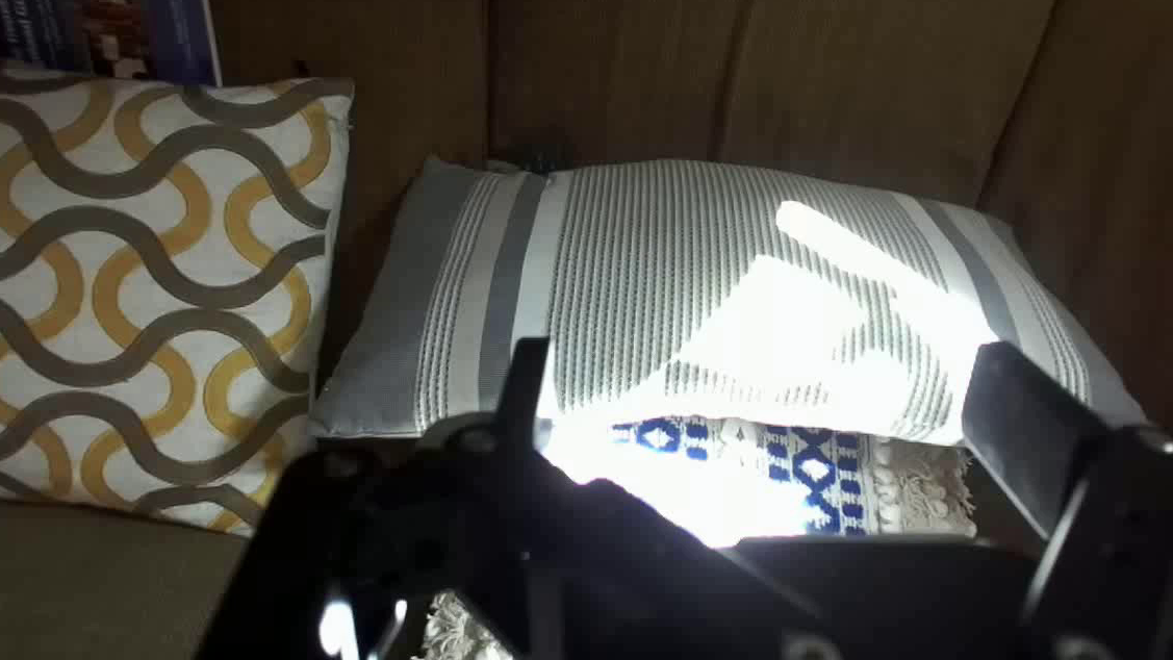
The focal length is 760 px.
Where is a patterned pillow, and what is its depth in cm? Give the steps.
Location: (137, 276)
Opposite edges: (112, 508), (146, 81)
Span in the image = √((146 - 112)² + (508 - 81)²) = 428 px
Actual span ≈ 40.6 cm
Distance = focal length × actual span / span in the image = 760 × 40.6 / 428 = 72.1 cm
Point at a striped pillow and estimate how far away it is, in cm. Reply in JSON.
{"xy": [668, 263], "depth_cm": 58.8}
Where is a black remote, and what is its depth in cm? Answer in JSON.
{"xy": [542, 159], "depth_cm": 79.4}
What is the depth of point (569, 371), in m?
0.534
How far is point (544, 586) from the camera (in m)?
0.096
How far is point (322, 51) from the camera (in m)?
0.756
